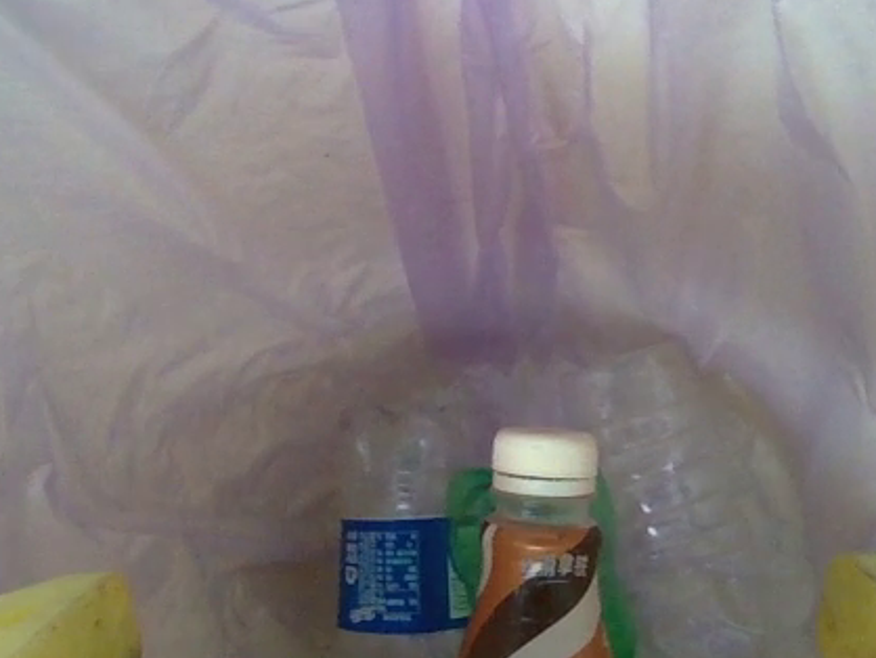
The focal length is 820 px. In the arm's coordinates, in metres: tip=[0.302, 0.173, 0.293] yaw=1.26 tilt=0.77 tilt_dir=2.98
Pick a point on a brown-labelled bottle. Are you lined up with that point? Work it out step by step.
Brown-labelled bottle: at (533, 640)
Spot straight below the gripper: (555, 574)
Gap right in the picture ≈ -0.007 m
Gap up in the picture ≈ -0.018 m
Picture right, in the arm's axes = (cos(yaw), sin(yaw)) = (cos(1.26), sin(1.26)) = (0.306, 0.952)
Picture up, in the arm's axes = (-sin(yaw), cos(yaw)) = (-0.952, 0.306)
Move = gap right * picture right + gap up * picture up = -0.007 * (0.306, 0.952) + (-0.018) * (-0.952, 0.306) = (0.015, -0.012) m
Target = tip + move = (0.302, 0.173) + (0.015, -0.012) = (0.317, 0.161) m
Distance to move = sqrt(0.015^2 + (-0.012)^2) = 0.019 m
Lined up (within 0.02 m)? 0.019 < 0.02, so yes
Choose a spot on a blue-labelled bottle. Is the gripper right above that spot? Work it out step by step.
Blue-labelled bottle: at (392, 566)
Spot straight below the gripper: (555, 574)
Gap right in the picture ≈ -0.065 m
Gap up in the picture ≈ 0.003 m
Picture right, in the arm's axes = (cos(yaw), sin(yaw)) = (cos(1.26), sin(1.26)) = (0.306, 0.952)
Picture up, in the arm's axes = (-sin(yaw), cos(yaw)) = (-0.952, 0.306)
Move = gap right * picture right + gap up * picture up = -0.065 * (0.306, 0.952) + 0.003 * (-0.952, 0.306) = (-0.023, -0.061) m
Target = tip + move = (0.302, 0.173) + (-0.023, -0.061) = (0.279, 0.112) m
Distance to move = sqrt((-0.023)^2 + (-0.061)^2) = 0.065 m
Lined up (within 0.02 m)? 0.065 >= 0.02, so no
